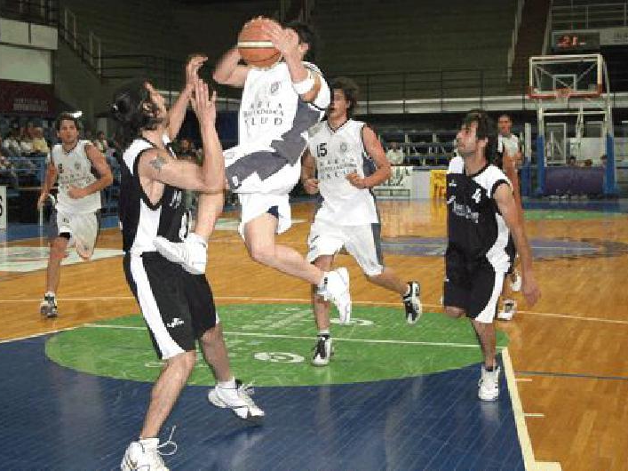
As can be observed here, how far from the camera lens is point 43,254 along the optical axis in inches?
573

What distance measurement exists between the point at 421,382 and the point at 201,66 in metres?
2.77

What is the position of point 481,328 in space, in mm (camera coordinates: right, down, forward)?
(1043, 577, 5910)

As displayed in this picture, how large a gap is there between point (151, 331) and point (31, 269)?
8.66m

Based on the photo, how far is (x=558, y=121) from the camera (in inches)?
1221

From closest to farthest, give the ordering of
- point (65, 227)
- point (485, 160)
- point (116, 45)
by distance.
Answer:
point (485, 160) < point (65, 227) < point (116, 45)

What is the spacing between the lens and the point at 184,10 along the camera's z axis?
118 feet

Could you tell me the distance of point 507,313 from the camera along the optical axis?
8.88m

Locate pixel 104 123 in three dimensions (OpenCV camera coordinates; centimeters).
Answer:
(-614, -329, 2786)

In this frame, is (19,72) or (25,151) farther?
(19,72)

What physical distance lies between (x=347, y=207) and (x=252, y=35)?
2096 mm

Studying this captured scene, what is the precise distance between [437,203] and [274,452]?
22.3m

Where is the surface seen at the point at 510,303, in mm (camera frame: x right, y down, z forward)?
(1853, 641, 8976)

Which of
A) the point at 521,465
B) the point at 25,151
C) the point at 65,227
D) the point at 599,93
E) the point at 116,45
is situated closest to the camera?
the point at 521,465

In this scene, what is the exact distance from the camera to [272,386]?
6254mm

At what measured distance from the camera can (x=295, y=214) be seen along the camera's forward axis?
23125 millimetres

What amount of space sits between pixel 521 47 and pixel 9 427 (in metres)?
29.9

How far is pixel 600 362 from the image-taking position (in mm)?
7011

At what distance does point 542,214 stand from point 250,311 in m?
13.6

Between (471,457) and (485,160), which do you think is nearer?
(471,457)

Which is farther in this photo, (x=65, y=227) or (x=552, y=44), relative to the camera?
(x=552, y=44)

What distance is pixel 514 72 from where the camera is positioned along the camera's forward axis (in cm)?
3209

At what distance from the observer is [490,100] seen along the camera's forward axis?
30.5m
